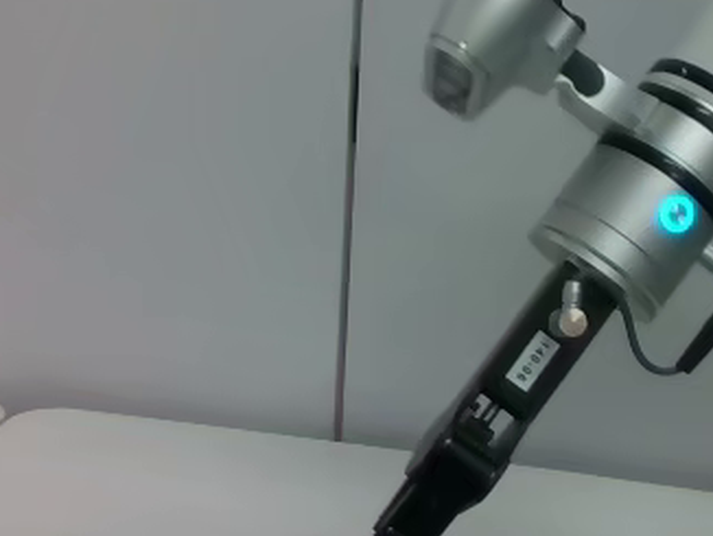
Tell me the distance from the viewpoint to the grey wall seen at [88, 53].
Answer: 0.774 m.
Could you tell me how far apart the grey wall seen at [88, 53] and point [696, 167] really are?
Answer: 0.412 m.
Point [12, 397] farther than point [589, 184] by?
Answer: 0.341 m.
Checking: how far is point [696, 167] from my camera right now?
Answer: 0.481 m.
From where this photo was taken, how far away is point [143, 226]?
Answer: 0.794 m.
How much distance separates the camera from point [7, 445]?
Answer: 0.758 m.
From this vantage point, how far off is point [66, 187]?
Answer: 0.797 m.
